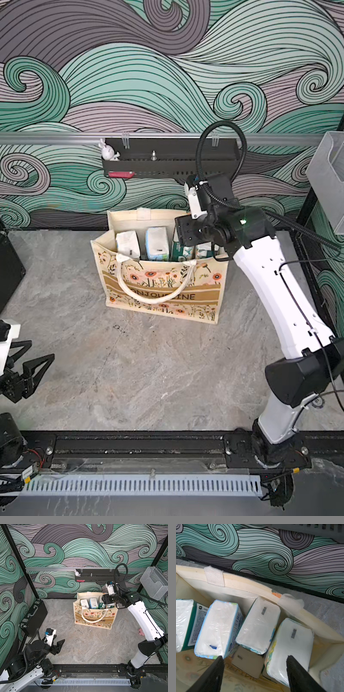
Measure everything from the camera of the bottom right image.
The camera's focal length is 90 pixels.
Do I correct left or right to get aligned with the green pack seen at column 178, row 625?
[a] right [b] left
[b]
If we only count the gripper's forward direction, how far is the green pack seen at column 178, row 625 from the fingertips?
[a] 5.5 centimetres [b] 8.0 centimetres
[b]
